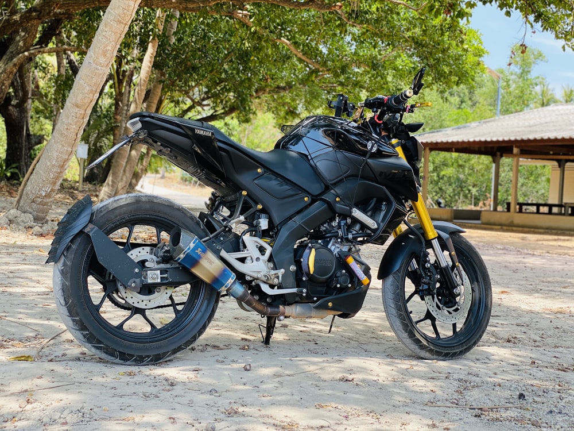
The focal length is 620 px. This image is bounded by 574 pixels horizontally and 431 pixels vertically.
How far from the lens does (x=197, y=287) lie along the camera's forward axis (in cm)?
351

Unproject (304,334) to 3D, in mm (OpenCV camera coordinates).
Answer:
(123, 833, 4383)

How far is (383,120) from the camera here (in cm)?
402

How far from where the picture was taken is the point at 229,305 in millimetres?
5258

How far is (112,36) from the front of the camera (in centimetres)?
716

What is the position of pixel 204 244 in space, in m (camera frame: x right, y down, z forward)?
(-0.45, 0.16, 3.41)

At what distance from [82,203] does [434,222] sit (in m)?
2.36

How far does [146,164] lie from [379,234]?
17.2m

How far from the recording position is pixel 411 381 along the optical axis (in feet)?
11.1

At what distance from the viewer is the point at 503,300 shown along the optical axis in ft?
21.6

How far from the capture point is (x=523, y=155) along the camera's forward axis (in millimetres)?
21875

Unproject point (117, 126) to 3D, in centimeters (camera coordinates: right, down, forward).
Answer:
(-454, -239, 1670)

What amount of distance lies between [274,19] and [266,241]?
30.1 ft

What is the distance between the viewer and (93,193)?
682 inches

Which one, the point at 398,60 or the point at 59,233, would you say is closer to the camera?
the point at 59,233

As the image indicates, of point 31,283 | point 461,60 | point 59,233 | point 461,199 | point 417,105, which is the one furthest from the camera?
point 461,199

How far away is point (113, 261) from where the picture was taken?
3.21 meters

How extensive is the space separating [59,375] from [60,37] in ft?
46.8

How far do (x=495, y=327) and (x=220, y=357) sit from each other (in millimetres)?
2574

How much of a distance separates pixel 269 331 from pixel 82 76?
482 cm

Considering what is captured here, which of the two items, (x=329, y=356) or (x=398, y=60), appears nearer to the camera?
(x=329, y=356)

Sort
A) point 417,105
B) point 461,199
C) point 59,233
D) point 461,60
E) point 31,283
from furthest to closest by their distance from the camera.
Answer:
point 461,199 > point 461,60 > point 31,283 > point 417,105 > point 59,233

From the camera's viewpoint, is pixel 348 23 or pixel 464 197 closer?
pixel 348 23
